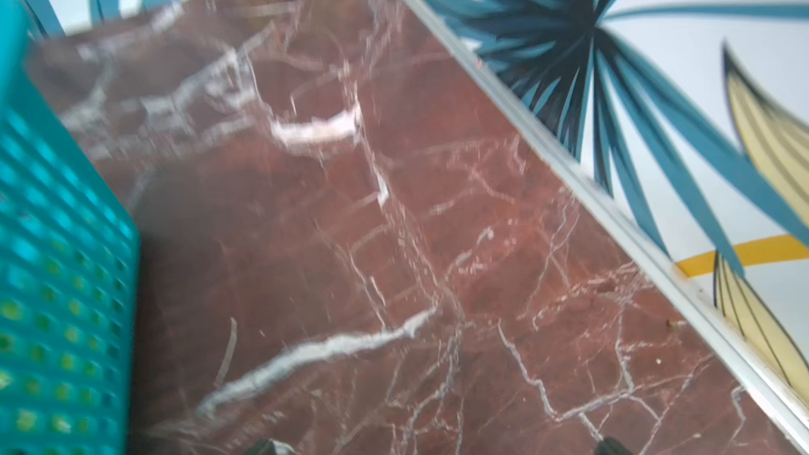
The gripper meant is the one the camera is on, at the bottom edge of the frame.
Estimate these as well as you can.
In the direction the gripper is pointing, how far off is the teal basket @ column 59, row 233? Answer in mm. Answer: 63
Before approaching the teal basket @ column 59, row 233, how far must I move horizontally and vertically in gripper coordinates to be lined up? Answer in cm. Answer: left: 15.8 / up: 4.0
